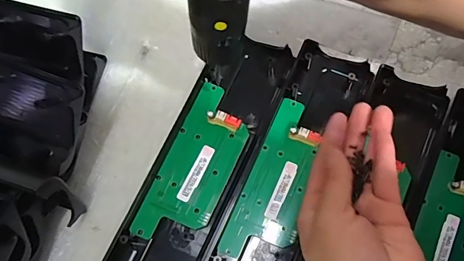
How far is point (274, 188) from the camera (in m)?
0.299
